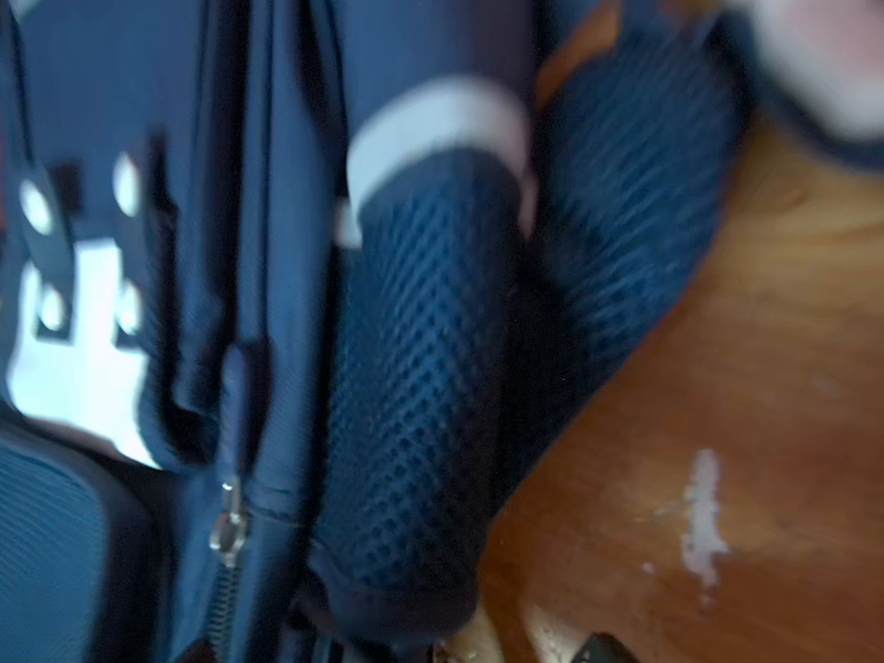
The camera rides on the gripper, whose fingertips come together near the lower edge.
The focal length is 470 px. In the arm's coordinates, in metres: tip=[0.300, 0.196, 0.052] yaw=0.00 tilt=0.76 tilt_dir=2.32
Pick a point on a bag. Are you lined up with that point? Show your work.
Bag: at (231, 189)
Spot straight below the gripper: (483, 592)
Gap right in the picture ~ -0.048 m
Gap up in the picture ~ 0.101 m
Picture right, in the arm's axes = (cos(yaw), sin(yaw)) = (cos(0.00), sin(0.00)) = (1.000, 0.000)
Picture up, in the arm's axes = (-sin(yaw), cos(yaw)) = (0.000, 1.000)
Move = gap right * picture right + gap up * picture up = -0.048 * (1.000, 0.000) + 0.101 * (0.000, 1.000) = (-0.048, 0.101) m
Target = tip + move = (0.300, 0.196) + (-0.048, 0.101) = (0.252, 0.297) m
Distance to move = sqrt((-0.048)**2 + 0.101**2) = 0.112 m
Lined up (within 0.02 m)? 0.112 >= 0.02, so no
